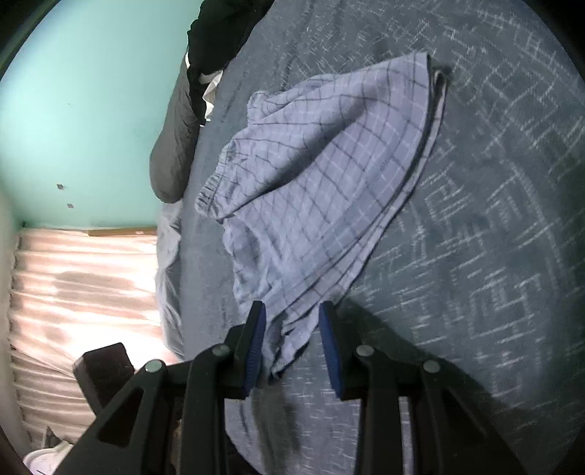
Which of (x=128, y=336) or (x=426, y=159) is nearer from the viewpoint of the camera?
(x=426, y=159)

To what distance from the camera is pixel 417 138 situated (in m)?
0.085

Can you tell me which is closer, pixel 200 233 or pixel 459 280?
pixel 459 280

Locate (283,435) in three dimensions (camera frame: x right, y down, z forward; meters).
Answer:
(-0.007, 0.174, 0.161)

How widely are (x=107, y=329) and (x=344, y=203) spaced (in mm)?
2110

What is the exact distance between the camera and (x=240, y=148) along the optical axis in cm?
22.1

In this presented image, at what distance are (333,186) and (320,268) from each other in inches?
2.03

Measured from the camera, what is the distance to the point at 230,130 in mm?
386

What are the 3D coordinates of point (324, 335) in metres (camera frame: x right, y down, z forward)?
(0.016, 0.039, 0.101)

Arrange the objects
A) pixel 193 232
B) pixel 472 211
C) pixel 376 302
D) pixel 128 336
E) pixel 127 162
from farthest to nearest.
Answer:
pixel 128 336, pixel 127 162, pixel 193 232, pixel 376 302, pixel 472 211

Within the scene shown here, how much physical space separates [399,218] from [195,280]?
68.1 cm

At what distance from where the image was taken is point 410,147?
0.089 meters

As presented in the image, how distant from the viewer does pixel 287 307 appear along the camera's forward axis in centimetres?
16.2

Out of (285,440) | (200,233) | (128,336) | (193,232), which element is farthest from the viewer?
(128,336)

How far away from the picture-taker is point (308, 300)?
0.491 ft

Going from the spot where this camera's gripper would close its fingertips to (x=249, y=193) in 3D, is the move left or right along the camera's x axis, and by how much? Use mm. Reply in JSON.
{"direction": "left", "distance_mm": 39}

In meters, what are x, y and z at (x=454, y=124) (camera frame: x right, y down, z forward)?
(0.072, -0.056, 0.068)

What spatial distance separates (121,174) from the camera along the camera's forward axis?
1249 millimetres

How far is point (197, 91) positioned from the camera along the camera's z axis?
643mm

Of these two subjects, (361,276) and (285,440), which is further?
(285,440)

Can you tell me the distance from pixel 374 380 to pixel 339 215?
0.308 feet

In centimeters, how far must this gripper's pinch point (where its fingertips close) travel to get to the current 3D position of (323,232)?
5.4

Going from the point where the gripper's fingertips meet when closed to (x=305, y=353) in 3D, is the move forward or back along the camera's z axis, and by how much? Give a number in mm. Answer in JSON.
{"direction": "forward", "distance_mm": 19}

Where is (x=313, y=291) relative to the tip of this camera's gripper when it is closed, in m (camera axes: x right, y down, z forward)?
(0.014, -0.010, 0.017)

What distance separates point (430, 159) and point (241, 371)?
0.119 meters

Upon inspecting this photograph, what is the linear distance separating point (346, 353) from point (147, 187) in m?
1.862

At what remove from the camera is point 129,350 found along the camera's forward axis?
4.535 ft
